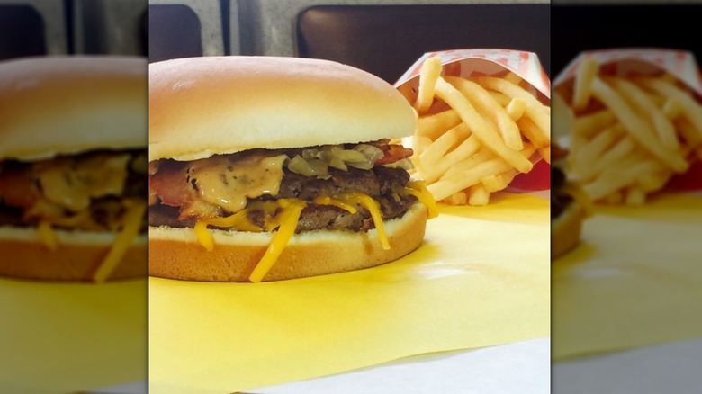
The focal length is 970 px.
**What's the depth to the burger seen at [278, 170] in millimeters?**
362 mm

**What distance separates the bottom bun seen at [292, 260] from the surface at [232, 257] in millimeters?**
22 mm

**How far away does the bottom bun seen at [292, 260] sit from the point where this was shot in millimeters?**
362 mm

